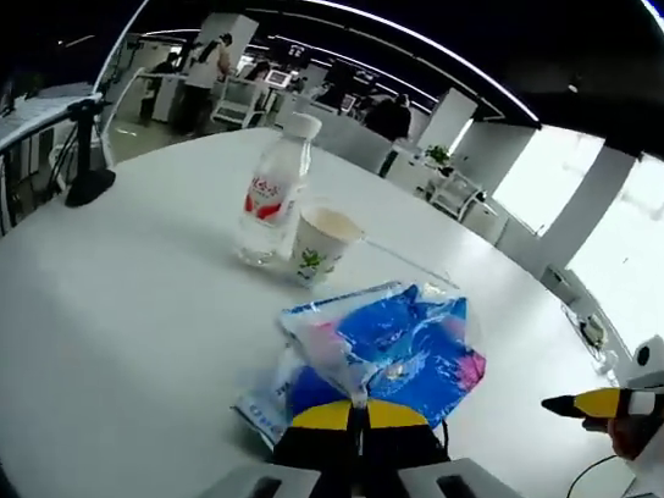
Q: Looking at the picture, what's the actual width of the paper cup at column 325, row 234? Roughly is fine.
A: 6 centimetres
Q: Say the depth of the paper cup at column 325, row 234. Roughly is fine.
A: 25 centimetres
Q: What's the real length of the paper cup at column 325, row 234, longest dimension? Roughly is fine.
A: 9 centimetres
